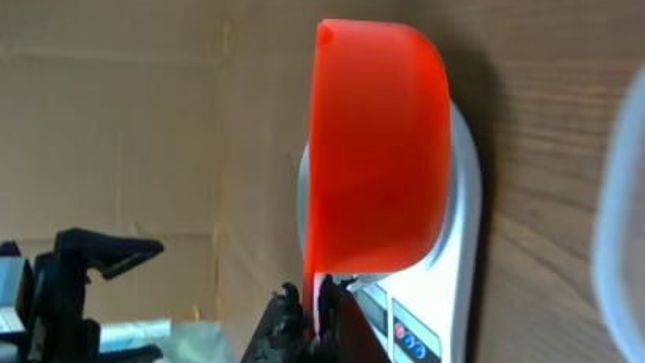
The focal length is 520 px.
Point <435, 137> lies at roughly 0.11 metres from the camera.
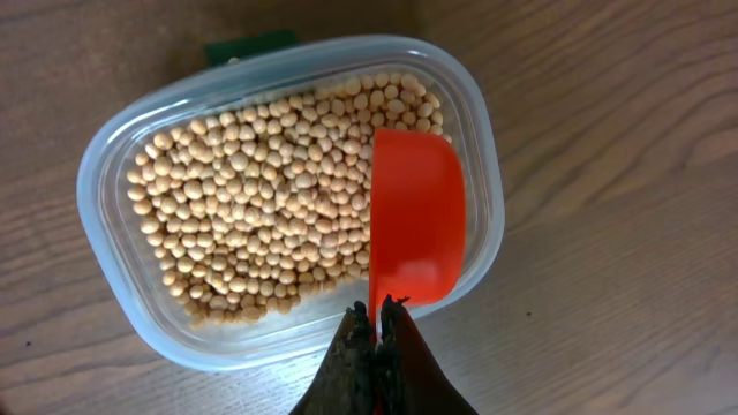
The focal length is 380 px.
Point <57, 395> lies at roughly 0.22 metres from the camera.
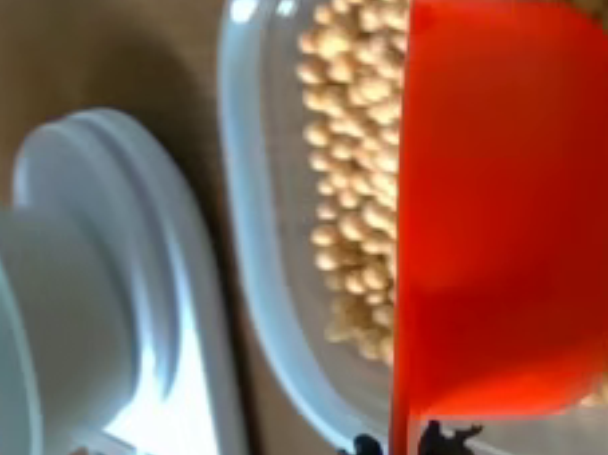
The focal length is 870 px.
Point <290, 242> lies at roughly 0.21 metres from the camera.
